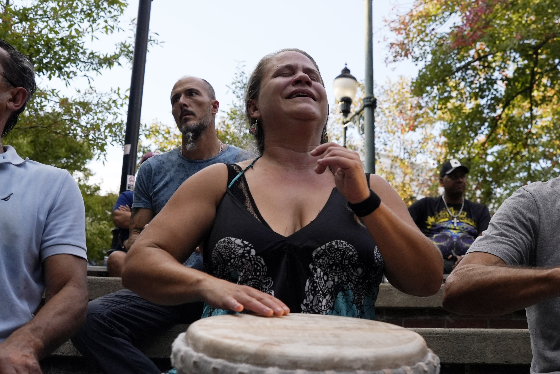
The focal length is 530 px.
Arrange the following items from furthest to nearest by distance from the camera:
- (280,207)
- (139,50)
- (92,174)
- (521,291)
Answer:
(92,174), (139,50), (280,207), (521,291)

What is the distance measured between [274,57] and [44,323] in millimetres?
1448

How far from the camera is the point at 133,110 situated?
577 centimetres

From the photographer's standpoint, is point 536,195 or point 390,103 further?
point 390,103

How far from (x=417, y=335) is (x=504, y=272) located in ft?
1.97

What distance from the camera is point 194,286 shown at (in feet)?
5.61

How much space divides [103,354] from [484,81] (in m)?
9.82

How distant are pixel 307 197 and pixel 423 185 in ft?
68.1

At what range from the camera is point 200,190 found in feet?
6.86

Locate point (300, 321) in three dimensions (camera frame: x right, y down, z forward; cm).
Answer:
(5, 36, 144)

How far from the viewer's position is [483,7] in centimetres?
1008

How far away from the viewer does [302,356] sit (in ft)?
3.69

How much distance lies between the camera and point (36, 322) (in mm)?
1817

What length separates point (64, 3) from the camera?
26.7 ft

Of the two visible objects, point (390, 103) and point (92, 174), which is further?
point (390, 103)

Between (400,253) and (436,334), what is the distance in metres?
1.37

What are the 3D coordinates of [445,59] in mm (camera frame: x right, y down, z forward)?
(3271, -2524, 10555)

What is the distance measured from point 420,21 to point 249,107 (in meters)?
9.89

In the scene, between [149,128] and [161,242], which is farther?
[149,128]

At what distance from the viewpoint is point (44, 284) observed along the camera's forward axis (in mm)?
2062

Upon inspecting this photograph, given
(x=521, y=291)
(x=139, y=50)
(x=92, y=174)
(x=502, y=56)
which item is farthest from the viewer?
(x=92, y=174)

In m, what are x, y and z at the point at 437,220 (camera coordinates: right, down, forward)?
(1.71, 0.37, 5.80)

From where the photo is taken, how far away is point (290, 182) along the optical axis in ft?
7.27
